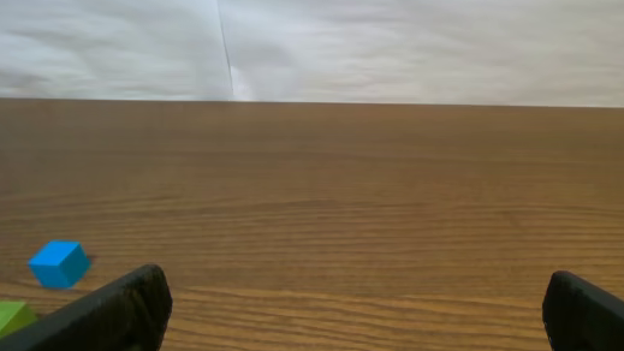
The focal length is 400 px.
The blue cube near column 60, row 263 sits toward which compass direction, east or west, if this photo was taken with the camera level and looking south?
east

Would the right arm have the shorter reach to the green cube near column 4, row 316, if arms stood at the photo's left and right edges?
no

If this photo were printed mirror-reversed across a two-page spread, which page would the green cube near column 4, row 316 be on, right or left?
right

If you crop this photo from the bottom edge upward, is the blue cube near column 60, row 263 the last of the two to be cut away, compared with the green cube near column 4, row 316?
yes

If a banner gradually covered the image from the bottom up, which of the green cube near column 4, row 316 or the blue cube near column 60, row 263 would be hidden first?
the green cube

